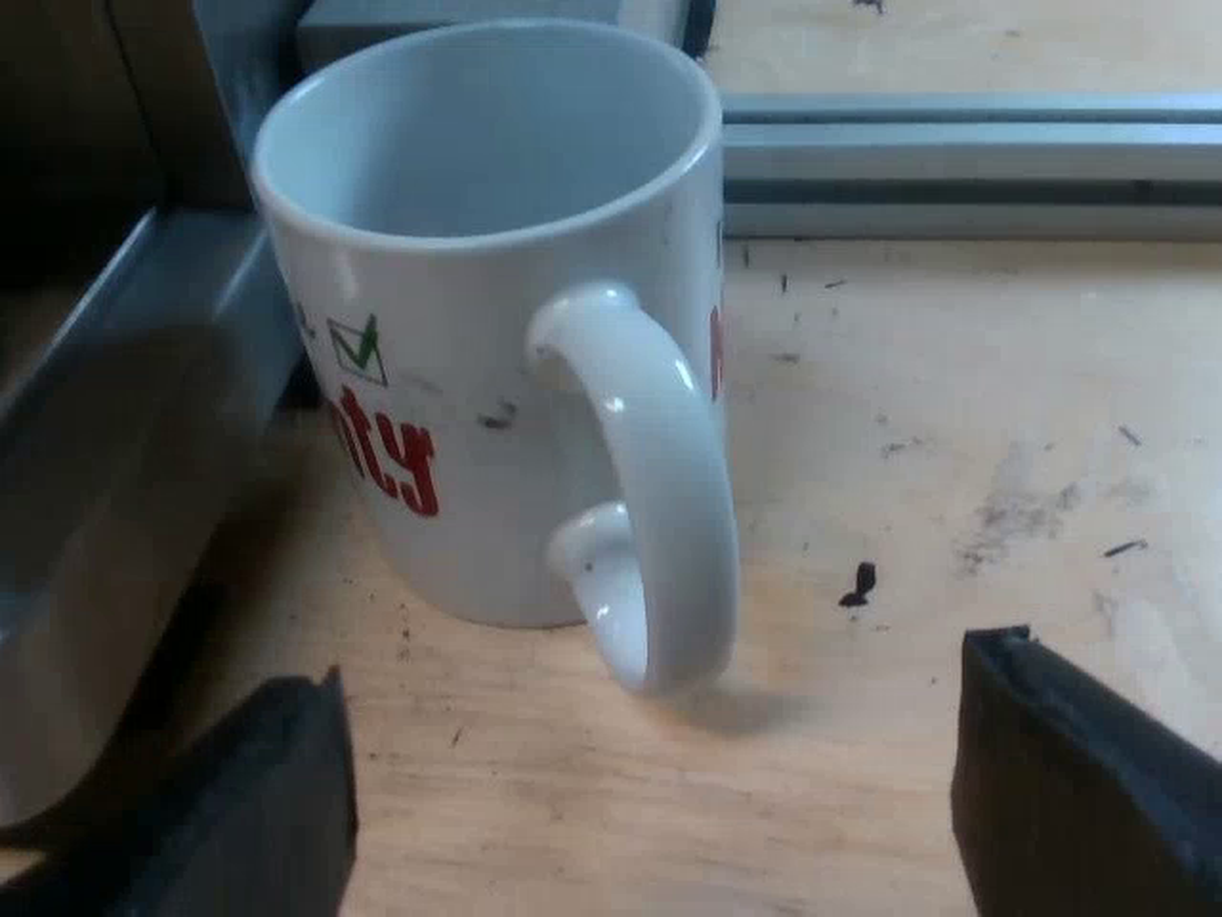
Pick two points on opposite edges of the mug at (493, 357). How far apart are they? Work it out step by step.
Physical span ≈ 7.4 cm
Opposite edges: (314, 365), (718, 349)
Span in the image = sqrt((718 - 314)^2 + (365 - 349)^2) = 404 px
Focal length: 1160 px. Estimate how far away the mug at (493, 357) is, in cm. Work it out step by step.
Depth = focal length * physical span / span in the image = 1160 * 7.4 / 404 = 21.2 cm
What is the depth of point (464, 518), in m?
0.22
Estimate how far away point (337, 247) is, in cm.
18.1
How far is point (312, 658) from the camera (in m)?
0.24
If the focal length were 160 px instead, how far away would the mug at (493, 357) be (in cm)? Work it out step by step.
Depth = focal length * physical span / span in the image = 160 * 7.4 / 404 = 2.9 cm
